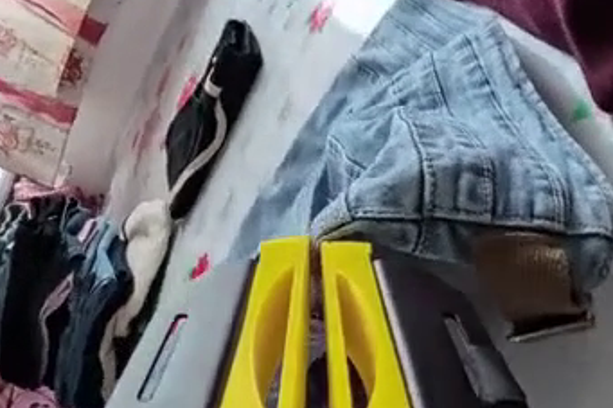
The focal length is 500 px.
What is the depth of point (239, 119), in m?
1.159
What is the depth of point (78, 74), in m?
2.418
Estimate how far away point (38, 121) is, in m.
2.527
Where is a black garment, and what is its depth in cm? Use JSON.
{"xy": [202, 124], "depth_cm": 119.1}
